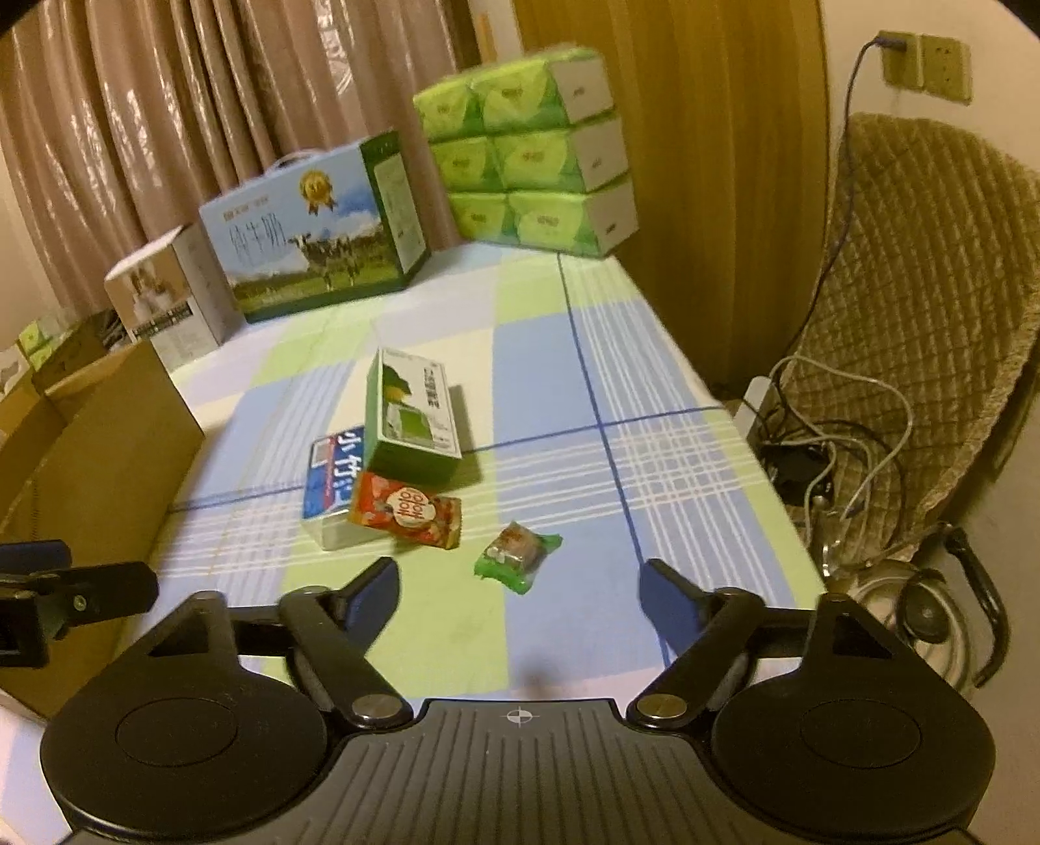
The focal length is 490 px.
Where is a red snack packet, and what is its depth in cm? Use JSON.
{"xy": [398, 509], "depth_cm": 27.9}
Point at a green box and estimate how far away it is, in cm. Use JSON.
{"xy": [409, 418], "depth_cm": 31.3}
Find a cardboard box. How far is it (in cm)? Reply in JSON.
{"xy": [323, 230], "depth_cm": 53.0}
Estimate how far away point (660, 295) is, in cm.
75.5
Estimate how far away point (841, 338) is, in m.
0.639
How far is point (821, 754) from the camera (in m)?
0.041
